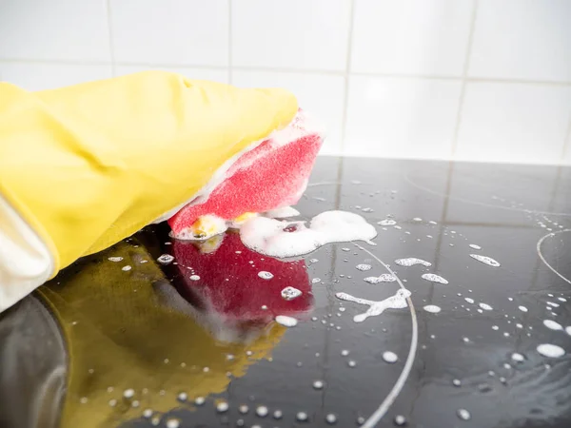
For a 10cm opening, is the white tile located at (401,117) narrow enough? no
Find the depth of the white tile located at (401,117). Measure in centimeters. 81.7
